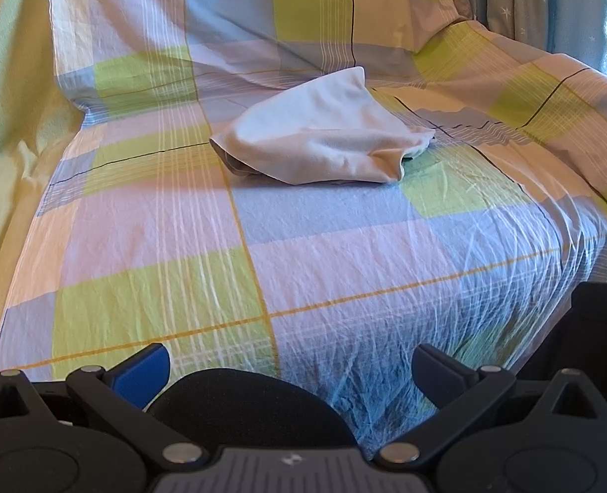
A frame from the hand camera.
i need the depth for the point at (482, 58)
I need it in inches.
21.9 in
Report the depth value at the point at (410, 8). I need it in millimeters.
651 mm
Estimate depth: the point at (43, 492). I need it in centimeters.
4.0 cm
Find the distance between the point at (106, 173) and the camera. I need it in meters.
0.351 m
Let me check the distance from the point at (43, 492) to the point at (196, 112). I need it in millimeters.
530 mm
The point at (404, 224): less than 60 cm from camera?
yes
